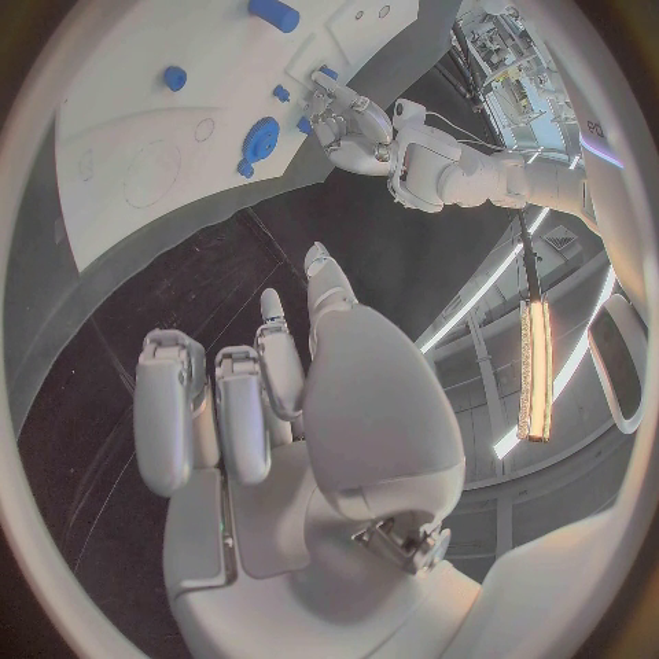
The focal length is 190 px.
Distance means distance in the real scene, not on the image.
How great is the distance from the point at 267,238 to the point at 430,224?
0.977m

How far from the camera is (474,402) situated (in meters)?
2.167

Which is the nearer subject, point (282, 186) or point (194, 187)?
point (194, 187)

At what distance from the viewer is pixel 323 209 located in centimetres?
91.6

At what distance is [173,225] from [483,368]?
2.948 meters

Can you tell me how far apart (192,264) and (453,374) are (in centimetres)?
320.4

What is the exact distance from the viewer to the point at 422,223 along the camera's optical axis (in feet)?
3.192

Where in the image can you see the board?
(153, 165)

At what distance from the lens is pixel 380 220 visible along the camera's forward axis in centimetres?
96.0

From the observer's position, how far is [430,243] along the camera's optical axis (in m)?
1.031

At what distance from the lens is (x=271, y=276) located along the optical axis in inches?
35.19

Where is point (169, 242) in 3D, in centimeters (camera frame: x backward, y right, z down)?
(-21.2, -23.3, -10.6)

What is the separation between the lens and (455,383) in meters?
2.373

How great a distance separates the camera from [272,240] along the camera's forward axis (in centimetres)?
91.0

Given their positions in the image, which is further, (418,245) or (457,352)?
(457,352)

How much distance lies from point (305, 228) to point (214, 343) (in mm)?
659

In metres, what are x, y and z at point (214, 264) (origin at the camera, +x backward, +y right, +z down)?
(-0.687, -0.458, -0.222)

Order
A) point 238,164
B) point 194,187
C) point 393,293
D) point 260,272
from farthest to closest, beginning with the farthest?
point 393,293, point 260,272, point 238,164, point 194,187
